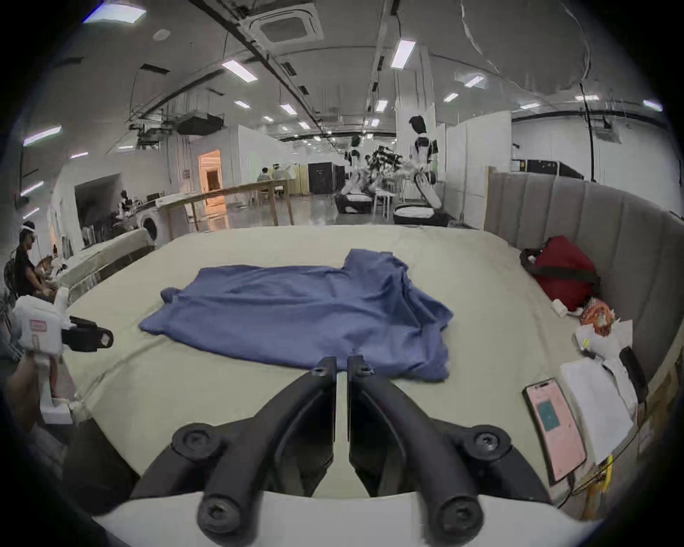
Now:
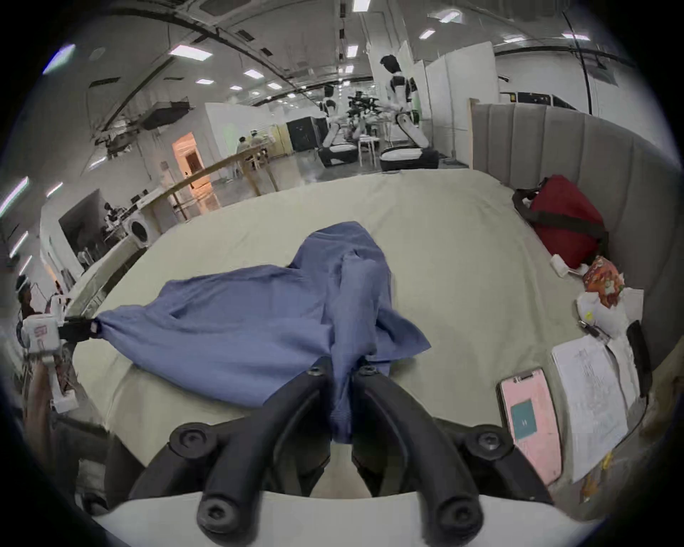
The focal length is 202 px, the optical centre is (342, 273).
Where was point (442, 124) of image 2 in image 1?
[455, 188]
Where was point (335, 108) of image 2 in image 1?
[359, 158]
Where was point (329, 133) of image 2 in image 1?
[349, 181]
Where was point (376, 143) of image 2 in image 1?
[390, 198]
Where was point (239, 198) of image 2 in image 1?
[249, 226]
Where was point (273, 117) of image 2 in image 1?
[296, 156]
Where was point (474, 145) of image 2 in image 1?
[487, 210]
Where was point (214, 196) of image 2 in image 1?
[225, 218]
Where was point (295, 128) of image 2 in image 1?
[315, 171]
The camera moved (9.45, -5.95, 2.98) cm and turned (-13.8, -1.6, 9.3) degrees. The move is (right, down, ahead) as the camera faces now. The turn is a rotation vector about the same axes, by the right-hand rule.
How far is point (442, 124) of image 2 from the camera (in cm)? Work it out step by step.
Match in image 1: (455, 188)
Lens distortion: too large to triangulate
Depth by eye ≈ 241.4 cm
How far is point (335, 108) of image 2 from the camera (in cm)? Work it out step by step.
Match in image 1: (359, 158)
Lens distortion: too large to triangulate
Depth by eye ≈ 268.1 cm
